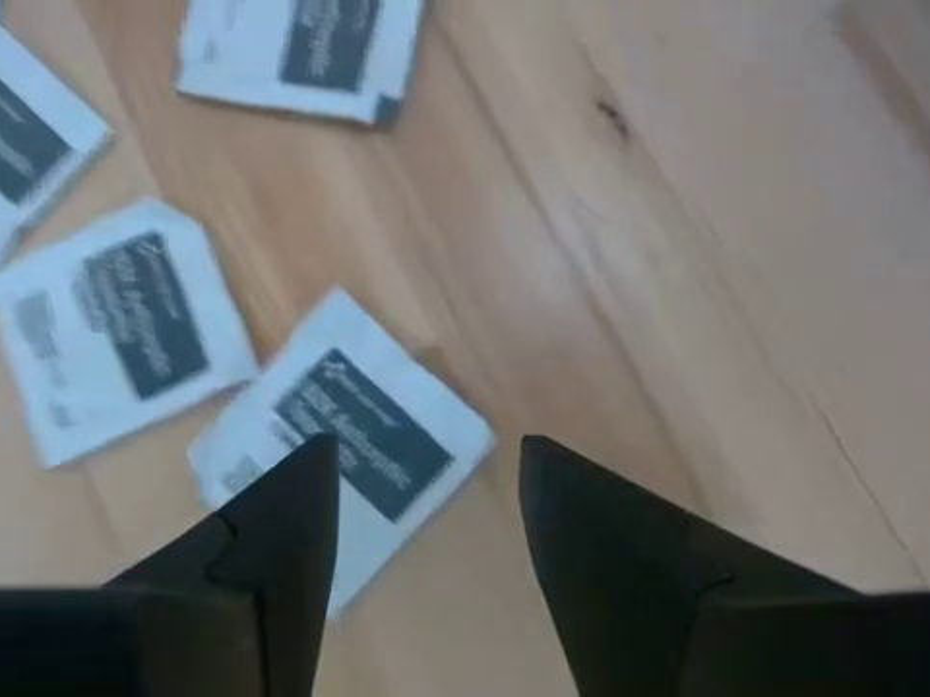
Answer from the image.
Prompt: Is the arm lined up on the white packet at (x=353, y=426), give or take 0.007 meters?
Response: no

